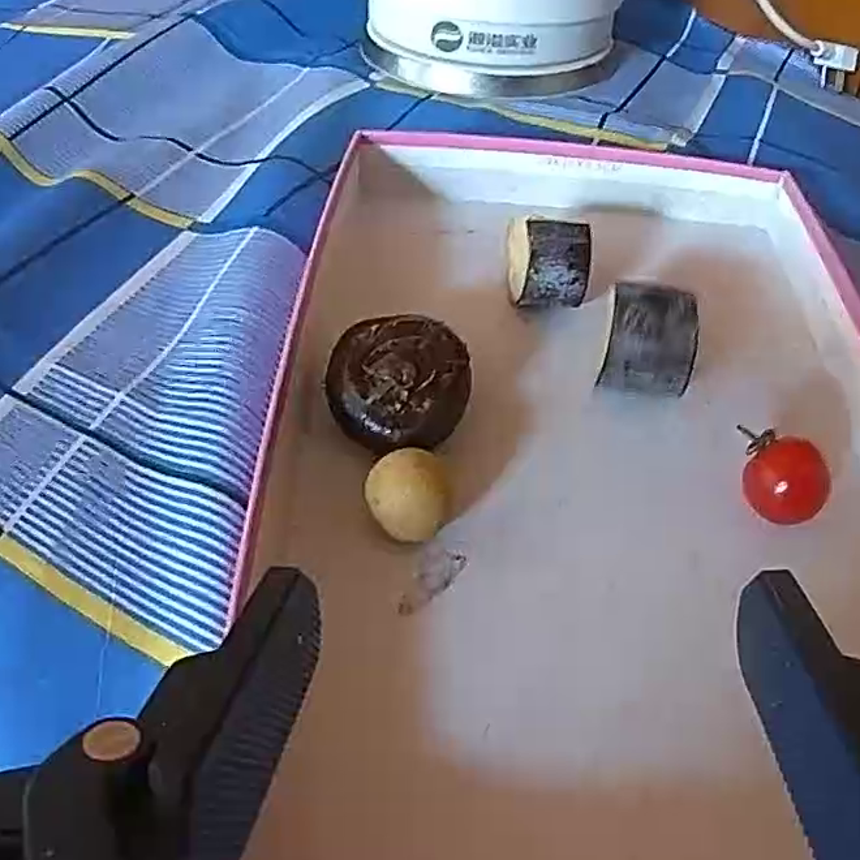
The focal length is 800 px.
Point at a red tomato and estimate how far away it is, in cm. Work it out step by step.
Position in the image: (787, 478)
Edge pixels: (784, 436), (788, 526)
Span in pixels = sqrt((788 - 784)^2 + (526 - 436)^2) = 90 px
Real span ≈ 2.6 cm
Distance = focal length * real span / span in pixels = 800 * 2.6 / 90 = 23.1 cm
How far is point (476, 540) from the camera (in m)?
0.22
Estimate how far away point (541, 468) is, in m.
0.24
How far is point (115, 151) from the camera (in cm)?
34.2
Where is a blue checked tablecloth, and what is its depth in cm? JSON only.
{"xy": [12, 192], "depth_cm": 30.9}
